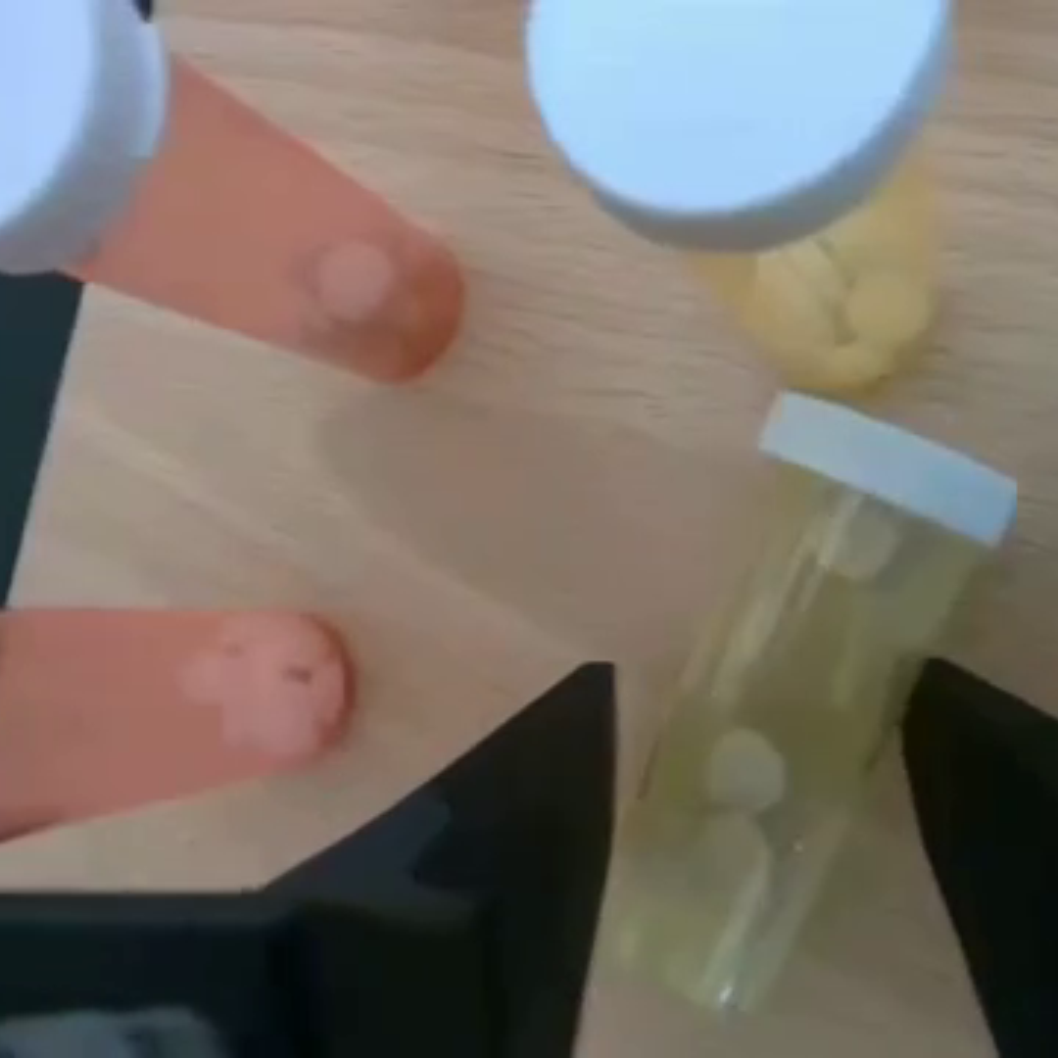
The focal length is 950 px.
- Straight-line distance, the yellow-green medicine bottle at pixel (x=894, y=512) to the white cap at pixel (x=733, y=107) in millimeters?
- 45 mm
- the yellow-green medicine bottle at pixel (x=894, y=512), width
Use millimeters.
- 21 mm
